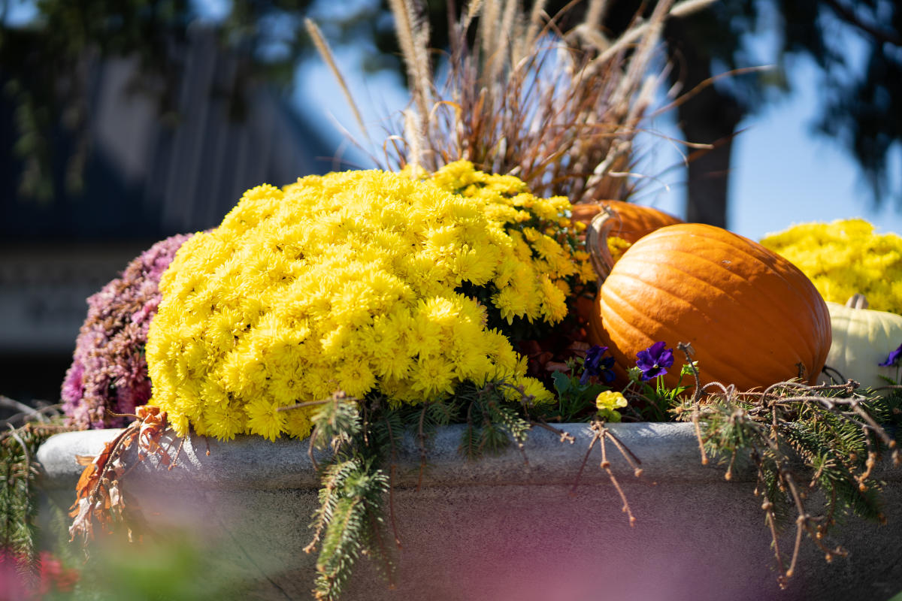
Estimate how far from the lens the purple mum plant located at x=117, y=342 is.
Roughly 108.5 cm from the viewpoint.
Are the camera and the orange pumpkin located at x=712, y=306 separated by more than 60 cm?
yes
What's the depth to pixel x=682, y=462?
Around 73.0 cm.
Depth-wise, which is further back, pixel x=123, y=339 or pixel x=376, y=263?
Pixel x=123, y=339 is the farther one.
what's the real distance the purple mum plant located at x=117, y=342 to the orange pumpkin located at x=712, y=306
Looks like 68.6 cm.
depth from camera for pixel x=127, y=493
That's 83.5 cm.
